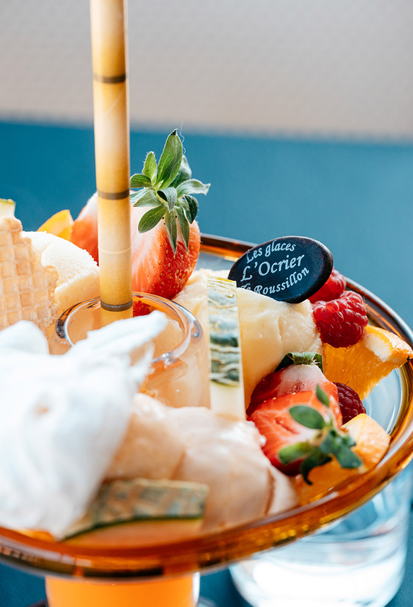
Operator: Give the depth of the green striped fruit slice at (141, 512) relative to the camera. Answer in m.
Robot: Approximately 0.233 m
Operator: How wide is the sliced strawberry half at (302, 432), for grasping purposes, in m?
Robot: Approximately 0.033 m
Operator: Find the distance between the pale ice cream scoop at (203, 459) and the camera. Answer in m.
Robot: Approximately 0.253 m
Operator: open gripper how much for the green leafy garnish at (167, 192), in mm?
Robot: Approximately 28 mm
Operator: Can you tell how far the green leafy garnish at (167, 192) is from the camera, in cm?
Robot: Approximately 33.8 cm
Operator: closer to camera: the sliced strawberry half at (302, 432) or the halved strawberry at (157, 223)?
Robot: The sliced strawberry half
